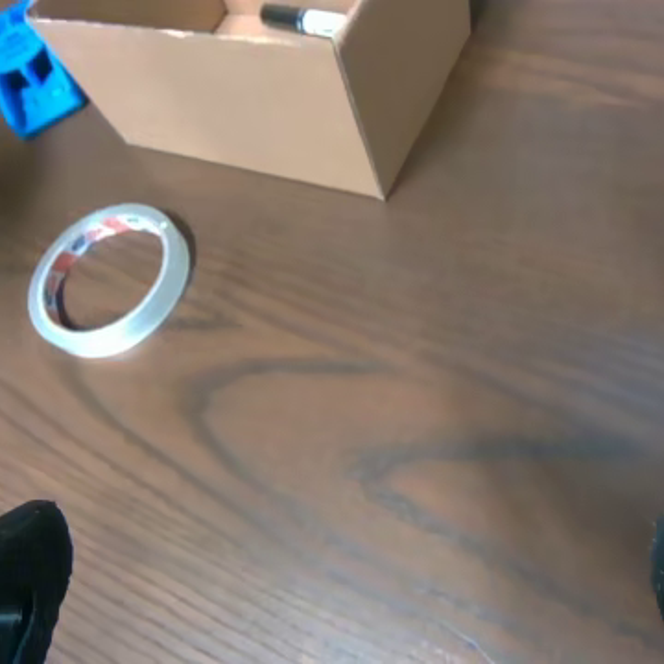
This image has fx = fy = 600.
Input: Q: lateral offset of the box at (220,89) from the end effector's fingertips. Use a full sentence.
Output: Relative to the jaws, the side-to-side position of the box at (220,89) is 2.7 inches left.
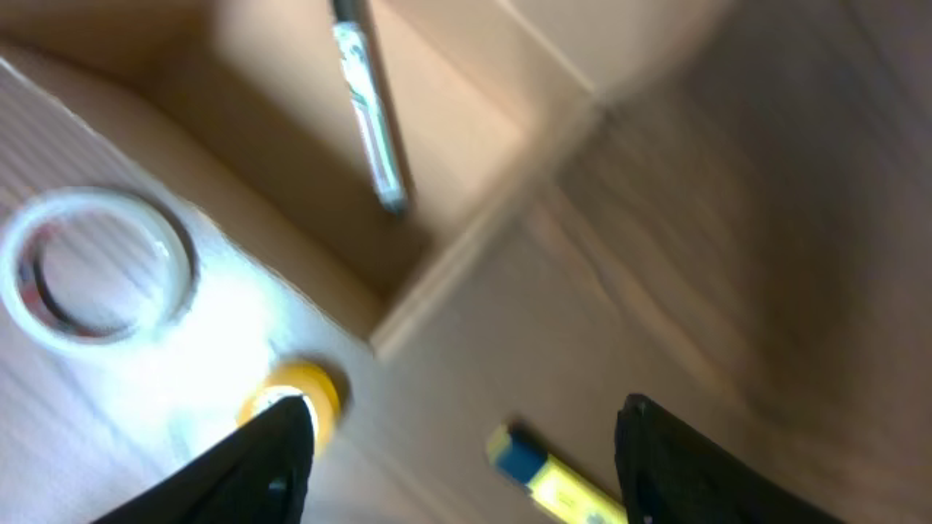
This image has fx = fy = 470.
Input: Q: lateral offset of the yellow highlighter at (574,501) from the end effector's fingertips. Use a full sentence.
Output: Relative to the jaws, the side-to-side position of the yellow highlighter at (574,501) is 2.7 inches right.
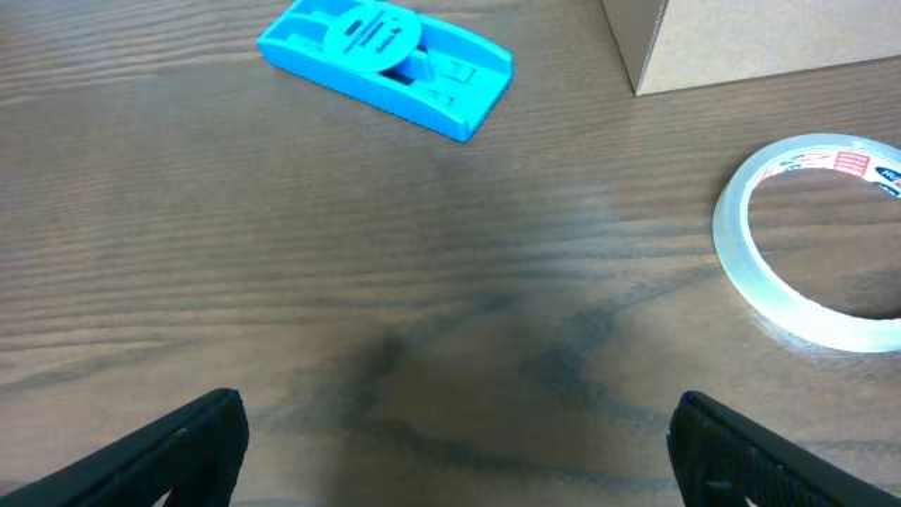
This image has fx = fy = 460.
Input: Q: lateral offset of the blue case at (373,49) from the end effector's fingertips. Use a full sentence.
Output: Relative to the jaws, the side-to-side position of the blue case at (373,49) is 1.6 inches left.
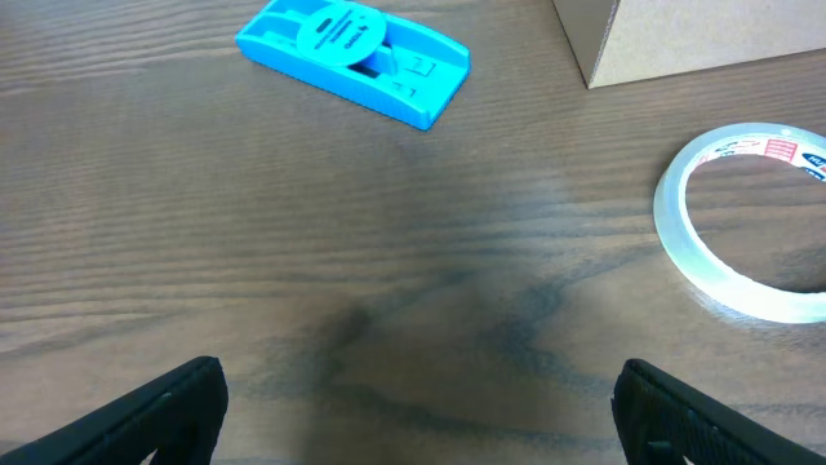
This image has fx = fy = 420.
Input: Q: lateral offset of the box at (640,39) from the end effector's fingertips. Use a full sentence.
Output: Relative to the jaws, the side-to-side position of the box at (640,39) is 4.5 inches right.
